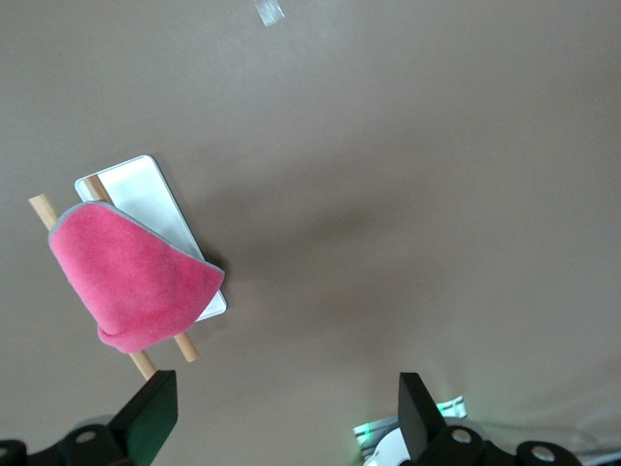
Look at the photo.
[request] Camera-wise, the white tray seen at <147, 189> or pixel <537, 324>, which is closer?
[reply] The white tray seen at <147, 189> is in front.
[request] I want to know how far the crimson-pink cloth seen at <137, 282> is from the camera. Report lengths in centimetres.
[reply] Its depth is about 40.2 cm.
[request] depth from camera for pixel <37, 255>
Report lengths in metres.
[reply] Roughly 0.507 m.
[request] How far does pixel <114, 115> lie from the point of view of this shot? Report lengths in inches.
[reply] Pixel <114, 115> sits about 17.7 in away.
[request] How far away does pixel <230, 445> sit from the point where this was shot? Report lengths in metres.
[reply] The camera is 0.642 m from pixel <230, 445>.
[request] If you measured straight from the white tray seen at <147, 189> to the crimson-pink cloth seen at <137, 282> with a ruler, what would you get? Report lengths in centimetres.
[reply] approx 13.6 cm
